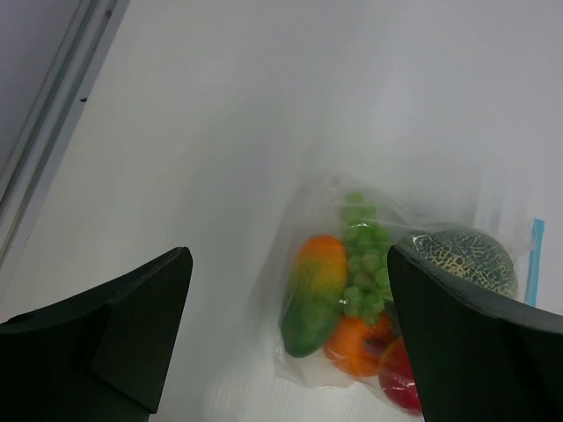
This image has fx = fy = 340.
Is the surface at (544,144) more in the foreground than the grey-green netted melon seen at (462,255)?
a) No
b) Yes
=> a
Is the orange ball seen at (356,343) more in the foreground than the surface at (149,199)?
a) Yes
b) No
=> a
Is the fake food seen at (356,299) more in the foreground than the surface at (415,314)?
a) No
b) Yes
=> a
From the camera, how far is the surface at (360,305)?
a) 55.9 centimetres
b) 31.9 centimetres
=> b
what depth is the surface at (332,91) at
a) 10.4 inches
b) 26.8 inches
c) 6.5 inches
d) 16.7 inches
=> d
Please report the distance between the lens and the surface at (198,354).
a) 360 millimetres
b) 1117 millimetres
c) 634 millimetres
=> a
